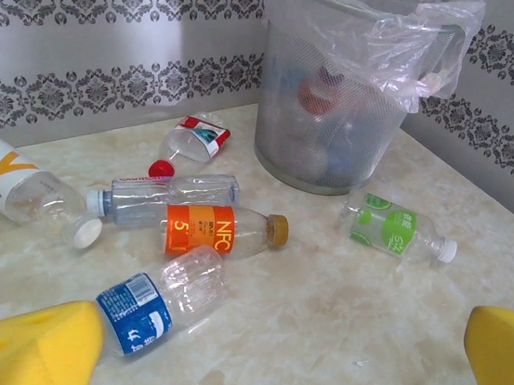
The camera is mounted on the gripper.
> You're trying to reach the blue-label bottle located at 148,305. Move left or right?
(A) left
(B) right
(A)
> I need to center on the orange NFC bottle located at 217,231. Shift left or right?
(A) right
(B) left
(B)
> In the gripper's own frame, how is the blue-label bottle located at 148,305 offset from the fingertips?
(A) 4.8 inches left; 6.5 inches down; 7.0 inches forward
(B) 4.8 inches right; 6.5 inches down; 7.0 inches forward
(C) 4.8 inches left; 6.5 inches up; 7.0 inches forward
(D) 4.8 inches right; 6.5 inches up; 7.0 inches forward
(A)
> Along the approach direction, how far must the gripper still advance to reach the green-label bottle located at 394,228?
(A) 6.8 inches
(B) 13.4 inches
(B)
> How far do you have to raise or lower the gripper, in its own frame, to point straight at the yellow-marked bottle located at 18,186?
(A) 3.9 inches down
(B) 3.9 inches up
(A)
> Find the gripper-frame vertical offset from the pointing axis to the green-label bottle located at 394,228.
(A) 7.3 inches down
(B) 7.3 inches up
(A)
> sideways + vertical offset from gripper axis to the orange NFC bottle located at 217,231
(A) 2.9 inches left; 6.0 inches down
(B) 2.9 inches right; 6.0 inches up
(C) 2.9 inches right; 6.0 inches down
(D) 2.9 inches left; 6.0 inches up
(A)
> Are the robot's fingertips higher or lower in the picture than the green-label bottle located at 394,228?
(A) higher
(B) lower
(B)
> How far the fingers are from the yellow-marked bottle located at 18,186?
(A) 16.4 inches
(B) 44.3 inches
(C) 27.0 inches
(A)
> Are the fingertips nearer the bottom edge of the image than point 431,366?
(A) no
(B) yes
(A)
